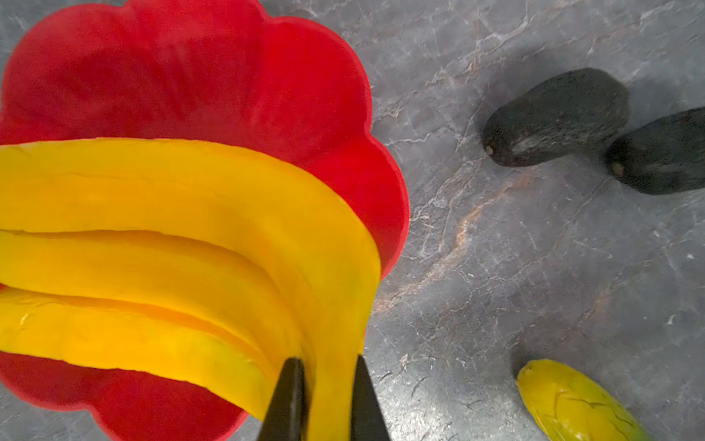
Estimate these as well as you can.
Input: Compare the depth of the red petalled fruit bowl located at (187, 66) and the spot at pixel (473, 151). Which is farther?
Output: Farther: the spot at pixel (473, 151)
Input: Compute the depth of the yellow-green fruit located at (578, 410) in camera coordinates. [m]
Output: I'd estimate 0.225 meters.
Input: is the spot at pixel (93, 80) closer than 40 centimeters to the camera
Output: Yes.
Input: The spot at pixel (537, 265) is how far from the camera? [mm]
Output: The camera is 266 millimeters from the spot at pixel (537, 265).
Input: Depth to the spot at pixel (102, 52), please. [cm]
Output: It's about 18.2 centimeters away.
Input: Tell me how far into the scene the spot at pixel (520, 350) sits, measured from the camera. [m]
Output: The depth is 0.265 meters.
